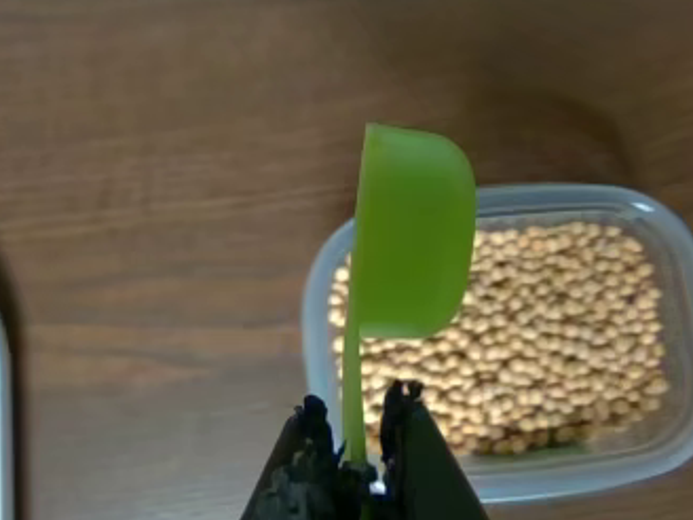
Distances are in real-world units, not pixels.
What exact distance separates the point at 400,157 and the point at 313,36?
26.1cm

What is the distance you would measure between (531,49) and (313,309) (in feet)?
0.633

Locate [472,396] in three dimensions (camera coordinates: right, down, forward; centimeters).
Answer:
(5.1, 5.5, 28.2)

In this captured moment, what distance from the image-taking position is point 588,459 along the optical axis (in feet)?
0.888

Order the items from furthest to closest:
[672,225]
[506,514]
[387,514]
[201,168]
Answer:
[201,168] → [506,514] → [672,225] → [387,514]

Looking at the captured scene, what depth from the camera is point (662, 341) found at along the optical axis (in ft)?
0.952

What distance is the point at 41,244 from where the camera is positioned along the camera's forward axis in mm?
353

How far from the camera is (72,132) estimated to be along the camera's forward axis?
1.181ft

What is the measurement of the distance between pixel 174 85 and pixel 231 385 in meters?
0.161

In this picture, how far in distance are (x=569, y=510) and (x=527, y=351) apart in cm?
9.8

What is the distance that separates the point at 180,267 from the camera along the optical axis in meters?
0.351

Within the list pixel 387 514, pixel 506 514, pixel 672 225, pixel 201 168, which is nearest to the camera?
pixel 387 514

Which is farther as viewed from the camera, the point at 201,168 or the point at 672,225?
the point at 201,168

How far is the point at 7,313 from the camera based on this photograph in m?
0.349

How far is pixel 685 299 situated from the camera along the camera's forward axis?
10.78 inches

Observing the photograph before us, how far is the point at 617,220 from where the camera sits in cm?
28.9

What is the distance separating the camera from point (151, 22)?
36.6 cm

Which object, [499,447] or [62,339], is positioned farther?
[62,339]

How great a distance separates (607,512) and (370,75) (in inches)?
9.74

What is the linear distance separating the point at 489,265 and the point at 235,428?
5.83 inches

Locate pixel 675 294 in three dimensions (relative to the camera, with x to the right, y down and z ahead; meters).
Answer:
(0.133, 0.014, 0.280)

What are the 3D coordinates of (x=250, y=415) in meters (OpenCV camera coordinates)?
(-0.047, 0.076, 0.342)
